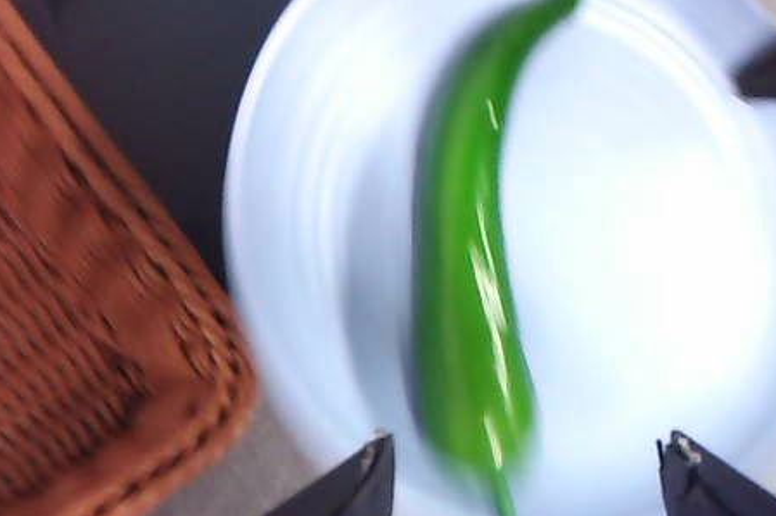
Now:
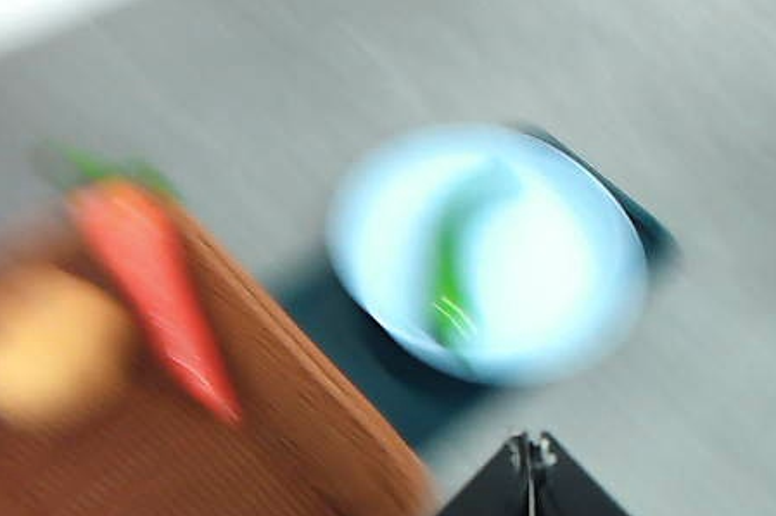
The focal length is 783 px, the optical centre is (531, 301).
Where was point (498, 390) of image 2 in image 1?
hidden
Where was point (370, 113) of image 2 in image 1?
out of view
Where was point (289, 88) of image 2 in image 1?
out of view
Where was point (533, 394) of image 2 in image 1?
hidden
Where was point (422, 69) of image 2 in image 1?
out of view
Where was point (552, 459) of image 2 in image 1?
on the gripper
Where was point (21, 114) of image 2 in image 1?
out of view
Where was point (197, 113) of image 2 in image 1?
out of view
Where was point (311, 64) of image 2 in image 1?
out of view
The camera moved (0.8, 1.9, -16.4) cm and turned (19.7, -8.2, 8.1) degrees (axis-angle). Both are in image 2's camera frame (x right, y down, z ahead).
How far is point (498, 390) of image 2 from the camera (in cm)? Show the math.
In image 1: hidden, so can't triangulate
Estimated depth ≈ 50.7 cm
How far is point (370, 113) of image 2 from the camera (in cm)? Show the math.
In image 1: out of view, so can't triangulate
Estimated depth ≈ 65.6 cm
